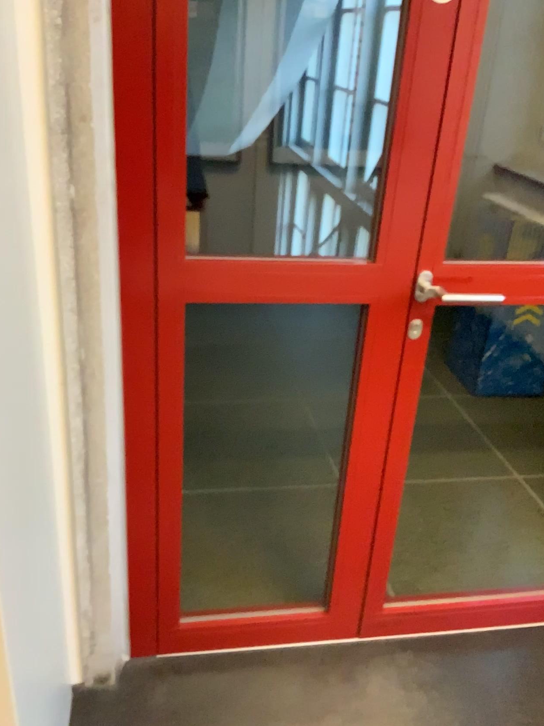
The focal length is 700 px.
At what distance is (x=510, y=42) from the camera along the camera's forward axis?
409cm

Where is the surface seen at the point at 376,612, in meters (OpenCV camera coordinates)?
(0.29, 0.69, 1.93)

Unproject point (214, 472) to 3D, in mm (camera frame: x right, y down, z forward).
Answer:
(-221, 419, 2665)

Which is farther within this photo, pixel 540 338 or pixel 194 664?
pixel 540 338

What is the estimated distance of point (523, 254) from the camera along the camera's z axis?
3.09 m

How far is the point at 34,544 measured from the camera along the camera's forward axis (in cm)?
119

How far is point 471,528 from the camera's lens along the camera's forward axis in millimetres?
2451

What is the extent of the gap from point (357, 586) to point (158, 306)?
3.11 ft

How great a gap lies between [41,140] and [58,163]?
0.05m

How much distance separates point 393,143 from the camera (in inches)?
54.8

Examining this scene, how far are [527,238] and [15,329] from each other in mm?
2613

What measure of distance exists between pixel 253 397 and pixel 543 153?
1991 mm

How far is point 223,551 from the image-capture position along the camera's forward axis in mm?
2275

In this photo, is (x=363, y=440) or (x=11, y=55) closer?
(x=11, y=55)

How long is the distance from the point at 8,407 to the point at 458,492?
202 centimetres

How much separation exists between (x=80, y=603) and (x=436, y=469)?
62.9 inches

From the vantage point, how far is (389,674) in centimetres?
185

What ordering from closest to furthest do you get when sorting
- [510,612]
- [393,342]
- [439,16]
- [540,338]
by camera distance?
[439,16] < [393,342] < [510,612] < [540,338]

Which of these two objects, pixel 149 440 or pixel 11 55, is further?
pixel 149 440

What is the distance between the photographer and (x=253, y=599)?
2.08 m

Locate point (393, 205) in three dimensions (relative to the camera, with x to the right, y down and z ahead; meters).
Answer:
(0.25, -0.32, 1.43)

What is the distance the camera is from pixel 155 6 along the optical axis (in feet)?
3.98

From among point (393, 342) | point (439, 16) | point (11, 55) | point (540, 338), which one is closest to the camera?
point (11, 55)
